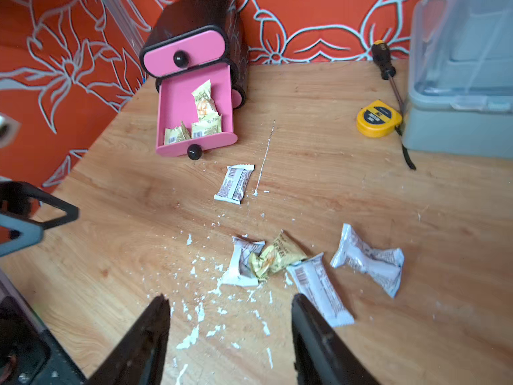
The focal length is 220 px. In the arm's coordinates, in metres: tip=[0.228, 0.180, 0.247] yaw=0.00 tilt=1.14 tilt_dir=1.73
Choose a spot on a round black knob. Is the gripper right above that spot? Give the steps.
Round black knob: pixel (194, 151)
Going straight down, the gripper lands at: (292, 345)
Error right in the image ~ -0.139 m
Error up in the image ~ 0.300 m
Image right, in the arm's axes = (cos(yaw), sin(yaw)) = (cos(0.00), sin(0.00)) = (1.000, 0.000)
Image up, in the arm's axes = (-sin(yaw), cos(yaw)) = (0.000, 1.000)
Move = error right * image right + error up * image up = -0.139 * (1.000, 0.000) + 0.300 * (0.000, 1.000) = (-0.139, 0.300) m
New position = tip + move = (0.228, 0.180) + (-0.139, 0.300) = (0.089, 0.480) m
Length of the move = sqrt((-0.139)**2 + 0.300**2) = 0.331 m
Lined up (within 0.02 m)? 0.331 >= 0.02, so no
